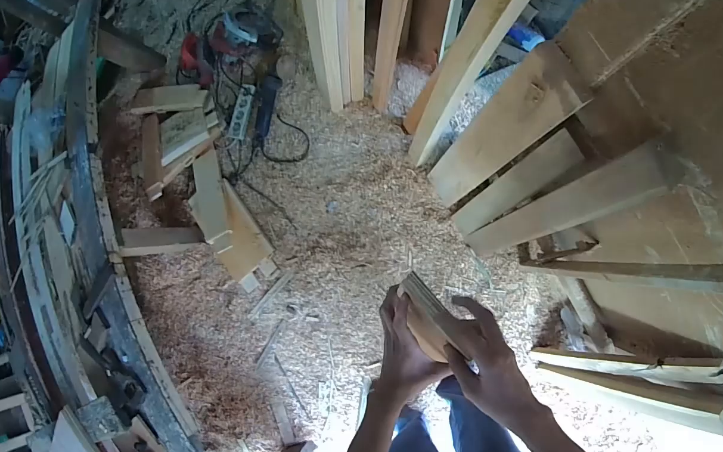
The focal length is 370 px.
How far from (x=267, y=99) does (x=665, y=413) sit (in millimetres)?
1494

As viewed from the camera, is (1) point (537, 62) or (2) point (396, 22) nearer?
(1) point (537, 62)

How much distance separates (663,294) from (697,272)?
0.943 ft

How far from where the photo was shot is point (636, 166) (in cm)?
38.0

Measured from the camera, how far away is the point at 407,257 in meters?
1.146

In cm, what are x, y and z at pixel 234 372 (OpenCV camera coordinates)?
(-51.0, 53.0, 125.9)

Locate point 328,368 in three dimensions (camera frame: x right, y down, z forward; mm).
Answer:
(-140, 509, 1273)

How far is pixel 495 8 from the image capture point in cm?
40.1

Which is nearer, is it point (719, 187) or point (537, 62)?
point (719, 187)

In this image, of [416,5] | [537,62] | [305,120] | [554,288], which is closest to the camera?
[537,62]

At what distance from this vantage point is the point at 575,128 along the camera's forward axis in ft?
1.777

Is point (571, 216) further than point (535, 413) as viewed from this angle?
Yes

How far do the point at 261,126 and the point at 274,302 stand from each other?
62.1cm

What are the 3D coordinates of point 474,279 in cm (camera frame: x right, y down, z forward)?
(34.9, 16.6, 110.0)

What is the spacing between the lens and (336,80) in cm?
99.7

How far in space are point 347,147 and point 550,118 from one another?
764 millimetres

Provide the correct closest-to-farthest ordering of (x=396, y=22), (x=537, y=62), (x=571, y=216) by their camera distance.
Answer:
(x=537, y=62) → (x=571, y=216) → (x=396, y=22)

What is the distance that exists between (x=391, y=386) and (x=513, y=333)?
0.791 metres

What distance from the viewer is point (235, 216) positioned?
4.201 feet

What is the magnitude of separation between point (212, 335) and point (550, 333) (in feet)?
3.996

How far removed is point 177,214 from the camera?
4.265 feet

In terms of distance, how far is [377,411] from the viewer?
44.8cm

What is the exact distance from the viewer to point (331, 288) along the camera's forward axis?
124.2 centimetres
